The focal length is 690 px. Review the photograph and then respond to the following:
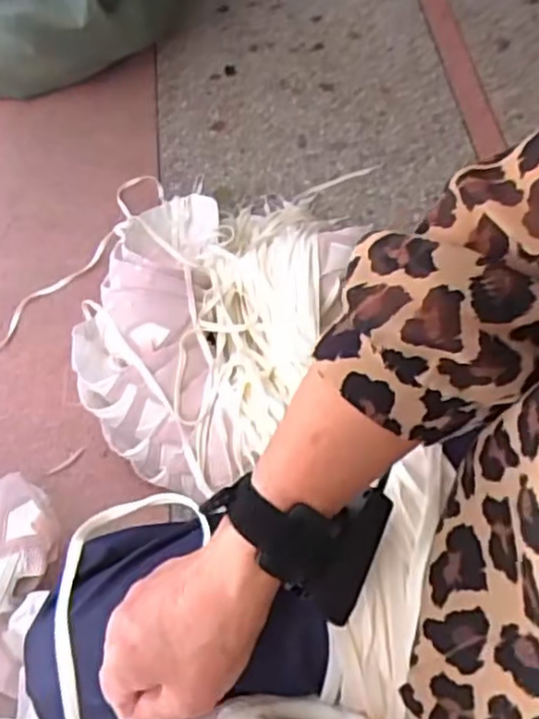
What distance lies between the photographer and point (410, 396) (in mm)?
308

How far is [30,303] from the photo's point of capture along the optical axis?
101.4cm

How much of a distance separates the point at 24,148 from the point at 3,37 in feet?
0.63

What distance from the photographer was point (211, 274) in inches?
35.55

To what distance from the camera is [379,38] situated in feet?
4.54

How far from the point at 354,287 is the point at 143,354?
0.54 meters

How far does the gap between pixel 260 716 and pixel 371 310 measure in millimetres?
240

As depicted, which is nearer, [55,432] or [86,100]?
[55,432]

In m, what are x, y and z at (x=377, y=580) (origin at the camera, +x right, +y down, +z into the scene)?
(0.057, 0.119, 0.398)

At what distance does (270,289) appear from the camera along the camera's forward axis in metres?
0.86

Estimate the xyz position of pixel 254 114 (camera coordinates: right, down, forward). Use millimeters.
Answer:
(-28, -453, 1244)

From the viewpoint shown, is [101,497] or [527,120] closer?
[101,497]

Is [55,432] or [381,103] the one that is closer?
[55,432]

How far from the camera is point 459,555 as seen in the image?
351 millimetres

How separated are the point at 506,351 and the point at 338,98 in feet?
3.56

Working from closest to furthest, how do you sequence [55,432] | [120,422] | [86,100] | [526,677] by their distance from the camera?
[526,677] → [120,422] → [55,432] → [86,100]

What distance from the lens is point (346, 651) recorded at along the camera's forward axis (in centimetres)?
40.5

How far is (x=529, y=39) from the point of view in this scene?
1.38 meters

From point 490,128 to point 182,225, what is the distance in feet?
1.96

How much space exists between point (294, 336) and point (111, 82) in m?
0.70

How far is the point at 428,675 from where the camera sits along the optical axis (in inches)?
13.71

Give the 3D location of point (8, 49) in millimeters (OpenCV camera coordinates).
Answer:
(-426, -509, 1059)

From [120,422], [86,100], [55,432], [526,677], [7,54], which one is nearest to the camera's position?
[526,677]
